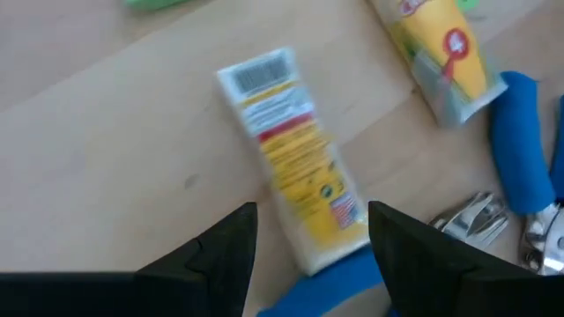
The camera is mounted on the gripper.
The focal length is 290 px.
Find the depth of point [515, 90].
about 6.0 inches
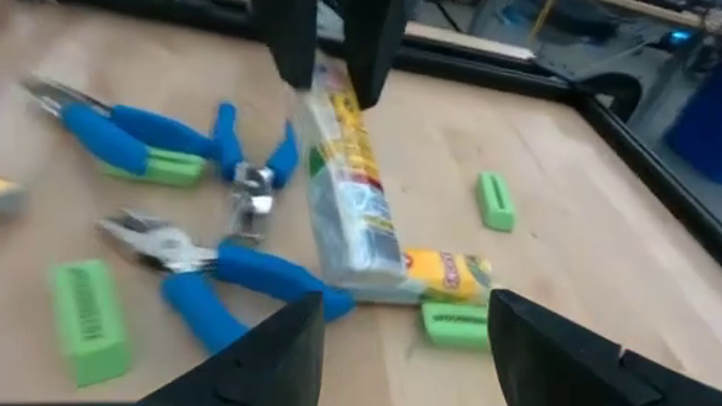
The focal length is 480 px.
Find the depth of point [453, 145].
about 16.7 inches
